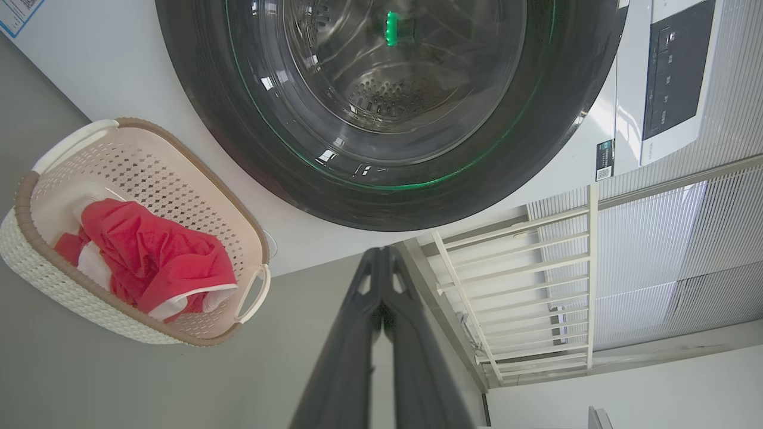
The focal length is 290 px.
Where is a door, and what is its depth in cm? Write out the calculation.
Position in the image: (566, 119)
Edge pixels: (198, 115), (585, 115)
Size in pixels = 585 - 198 = 387 px
True size ≈ 47.0 cm
Distance from the camera = focal length × true size / size in pixels = 290 × 47.0 / 387 = 35.2 cm
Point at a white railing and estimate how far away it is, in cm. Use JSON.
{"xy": [524, 285], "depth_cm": 176.8}
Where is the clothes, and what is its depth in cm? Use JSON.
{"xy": [148, 251], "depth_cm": 35.3}
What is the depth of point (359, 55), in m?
0.386
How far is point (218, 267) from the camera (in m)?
0.359
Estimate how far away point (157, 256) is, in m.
0.353
